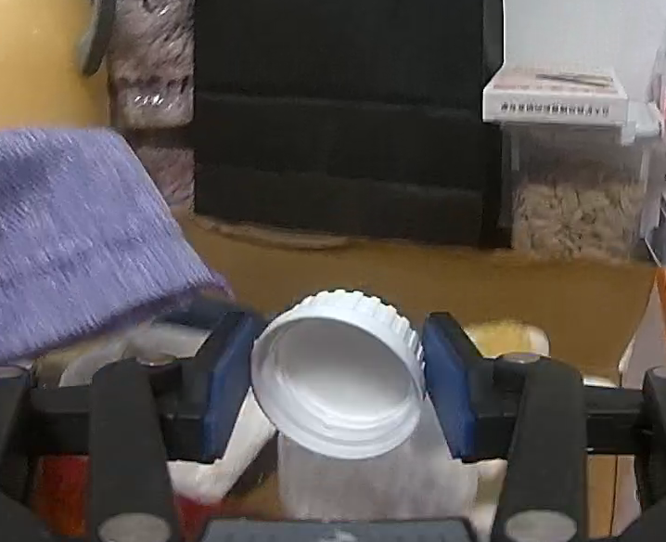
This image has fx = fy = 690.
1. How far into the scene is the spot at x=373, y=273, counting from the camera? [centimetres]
41.3 centimetres
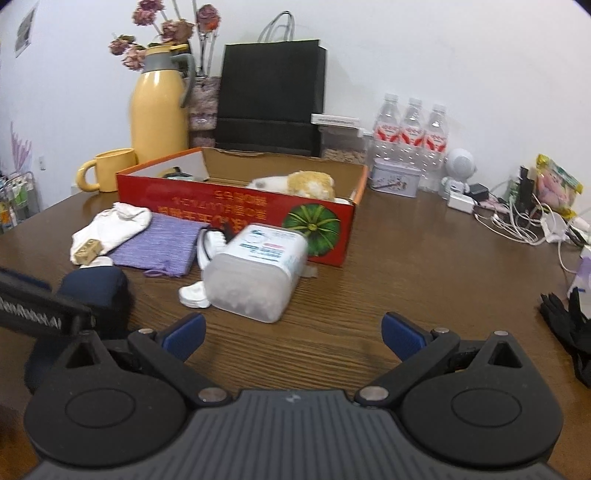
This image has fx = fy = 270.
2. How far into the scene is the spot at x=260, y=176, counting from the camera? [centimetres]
50.9 centimetres
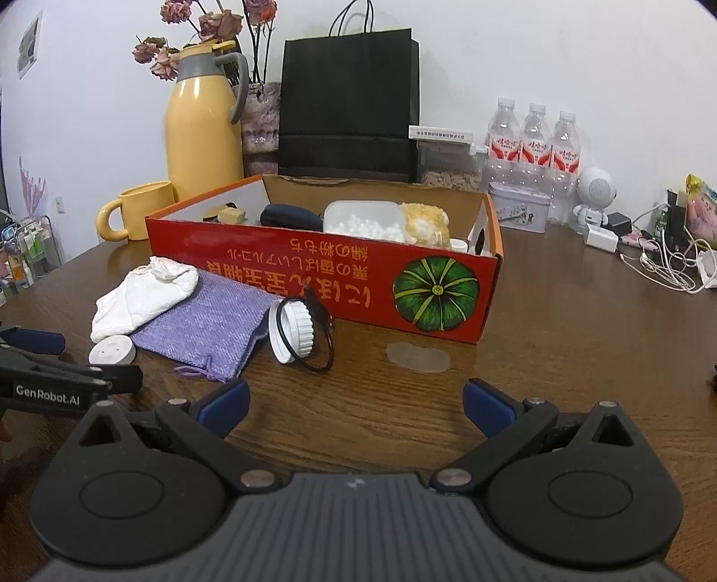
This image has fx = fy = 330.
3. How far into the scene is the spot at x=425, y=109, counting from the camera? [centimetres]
57.8 centimetres
